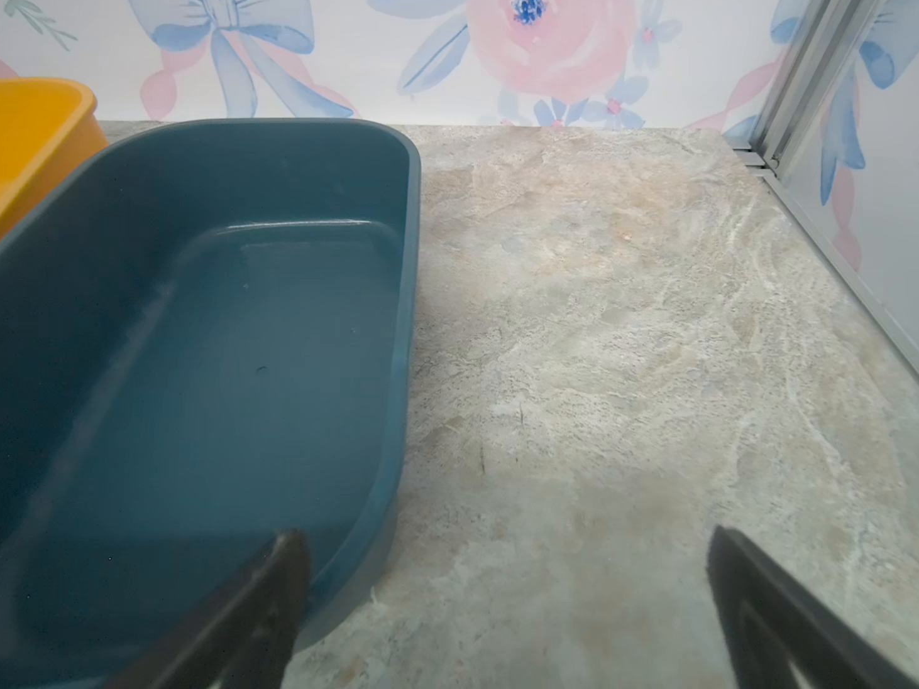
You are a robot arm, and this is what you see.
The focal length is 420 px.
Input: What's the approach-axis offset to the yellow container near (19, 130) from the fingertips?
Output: 0.233 metres
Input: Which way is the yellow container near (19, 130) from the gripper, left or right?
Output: left
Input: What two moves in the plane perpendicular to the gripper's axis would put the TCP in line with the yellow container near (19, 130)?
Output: left 0.310 metres; up 0.064 metres
